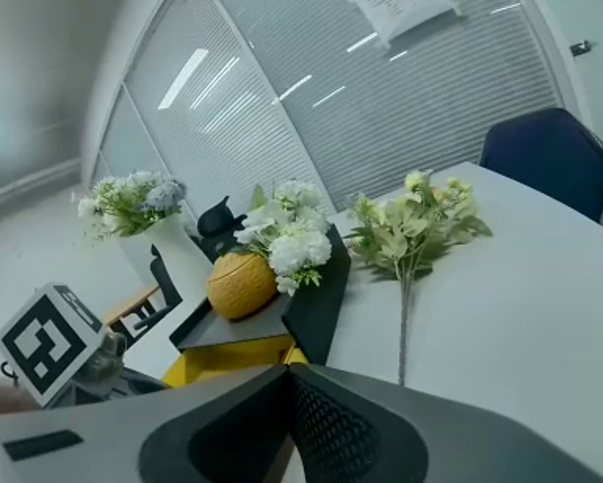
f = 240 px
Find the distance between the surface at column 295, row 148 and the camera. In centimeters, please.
Looks like 113.9 cm.
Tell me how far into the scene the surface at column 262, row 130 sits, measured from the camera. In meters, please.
Looks like 1.178 m.
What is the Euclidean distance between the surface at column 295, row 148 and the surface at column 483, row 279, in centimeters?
That's roughly 107.4 cm.
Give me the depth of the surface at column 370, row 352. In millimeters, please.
Somewhere near 219 mm.
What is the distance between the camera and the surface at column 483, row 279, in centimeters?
Roughly 21.9 cm.
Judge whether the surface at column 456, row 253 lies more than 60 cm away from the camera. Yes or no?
No.
